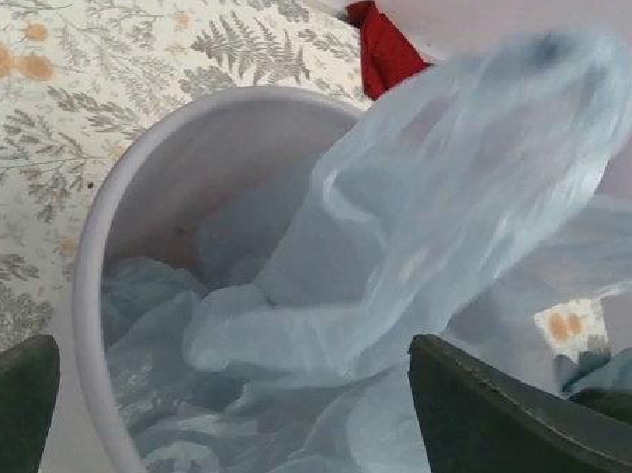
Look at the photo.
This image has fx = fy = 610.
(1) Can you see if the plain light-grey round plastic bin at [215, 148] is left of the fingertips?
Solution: yes
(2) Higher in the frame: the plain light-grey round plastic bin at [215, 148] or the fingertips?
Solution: the plain light-grey round plastic bin at [215, 148]
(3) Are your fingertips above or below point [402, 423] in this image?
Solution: above
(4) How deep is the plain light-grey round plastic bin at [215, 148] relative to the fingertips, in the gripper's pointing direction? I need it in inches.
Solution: about 6.4in
